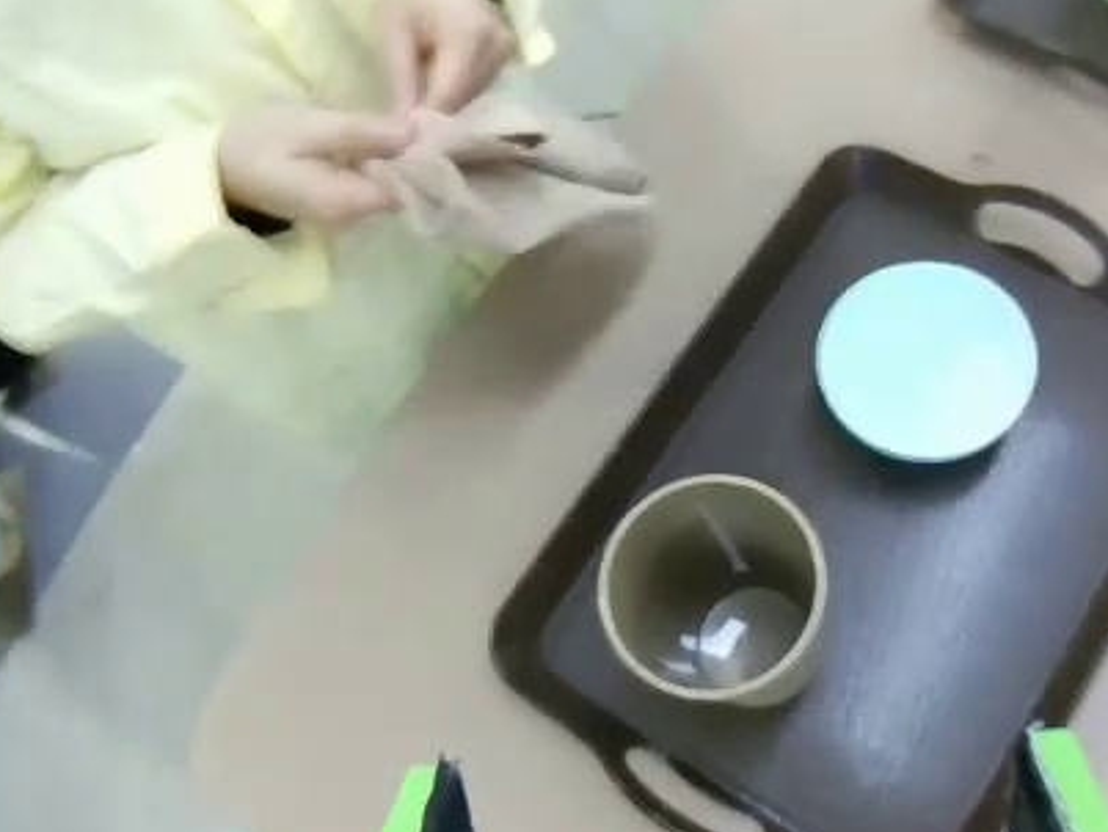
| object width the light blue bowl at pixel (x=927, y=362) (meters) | 0.116 |
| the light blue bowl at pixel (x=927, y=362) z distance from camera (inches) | 20.1 |
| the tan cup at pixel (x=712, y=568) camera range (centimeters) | 47.5 |
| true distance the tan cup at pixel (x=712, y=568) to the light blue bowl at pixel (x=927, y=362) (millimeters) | 157 |
